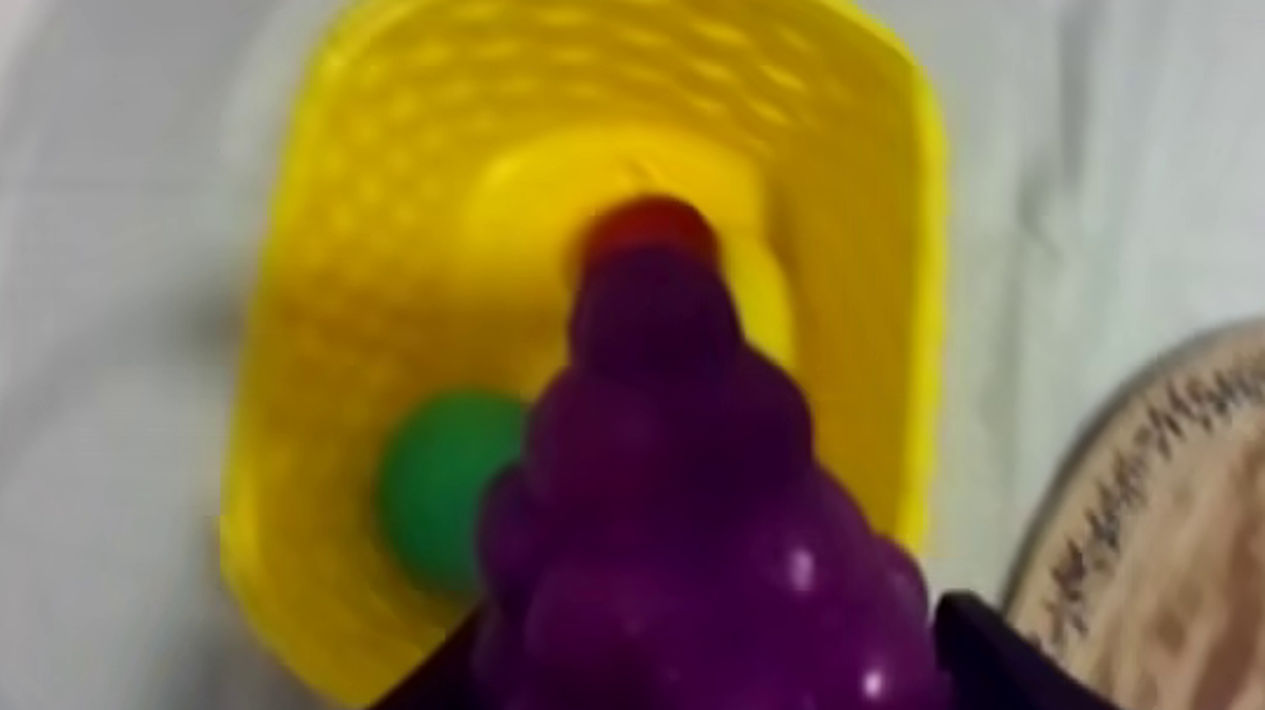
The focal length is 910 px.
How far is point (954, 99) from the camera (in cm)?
37.1
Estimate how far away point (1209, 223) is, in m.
0.370
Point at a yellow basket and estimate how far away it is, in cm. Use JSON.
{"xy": [568, 73], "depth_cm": 32.8}
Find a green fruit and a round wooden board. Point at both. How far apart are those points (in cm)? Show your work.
Green fruit: pixel (453, 446), depth ≈ 28.1 cm
Round wooden board: pixel (1256, 586), depth ≈ 33.8 cm
Gap in the image plane ≈ 33.1 cm
Depth gap = 33.8 - 28.1 = 5.7 cm
Total distance = sqrt(gap in the image plane^2 + depth gap^2) = sqrt(33.1^2 + 5.7^2) = 33.6 cm
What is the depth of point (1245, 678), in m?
0.331
